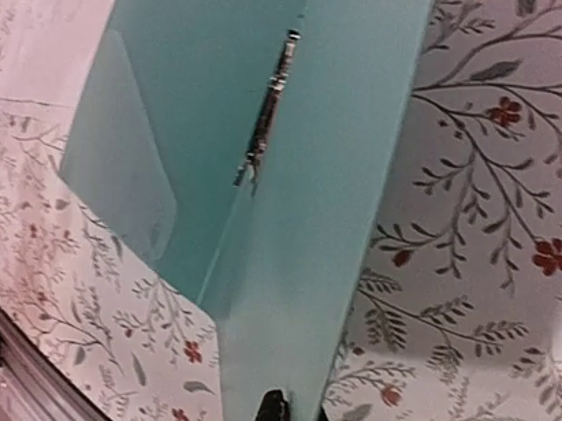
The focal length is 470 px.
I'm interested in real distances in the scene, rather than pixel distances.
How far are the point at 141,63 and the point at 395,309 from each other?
0.285 m

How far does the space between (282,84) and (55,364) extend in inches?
15.53

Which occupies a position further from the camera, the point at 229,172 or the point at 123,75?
the point at 123,75

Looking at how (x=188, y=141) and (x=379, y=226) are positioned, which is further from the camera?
(x=188, y=141)

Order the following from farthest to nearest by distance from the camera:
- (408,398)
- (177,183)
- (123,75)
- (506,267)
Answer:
(123,75) → (177,183) → (408,398) → (506,267)

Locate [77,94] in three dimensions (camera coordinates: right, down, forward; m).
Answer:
(-0.209, -0.115, 0.435)

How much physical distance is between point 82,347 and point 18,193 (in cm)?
22.1

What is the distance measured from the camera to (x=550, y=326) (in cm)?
19.9

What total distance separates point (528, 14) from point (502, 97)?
48 millimetres

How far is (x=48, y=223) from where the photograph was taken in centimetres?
46.5

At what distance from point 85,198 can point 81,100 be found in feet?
0.328

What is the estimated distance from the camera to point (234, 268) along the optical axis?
0.983ft

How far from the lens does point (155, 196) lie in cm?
35.8

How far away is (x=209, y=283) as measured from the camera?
322 mm

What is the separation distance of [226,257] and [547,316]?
0.201m

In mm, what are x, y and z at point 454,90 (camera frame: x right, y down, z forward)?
(92, -62, 228)

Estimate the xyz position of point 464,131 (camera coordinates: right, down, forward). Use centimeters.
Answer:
(9.5, -3.9, 22.6)

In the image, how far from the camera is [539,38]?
0.658ft

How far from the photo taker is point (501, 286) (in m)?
0.214

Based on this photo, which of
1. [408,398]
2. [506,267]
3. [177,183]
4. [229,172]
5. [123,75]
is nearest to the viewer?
[506,267]

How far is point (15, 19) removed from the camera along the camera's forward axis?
561 mm

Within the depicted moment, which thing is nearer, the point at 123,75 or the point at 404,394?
the point at 404,394

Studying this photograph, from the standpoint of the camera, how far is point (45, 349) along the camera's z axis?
1.549 feet
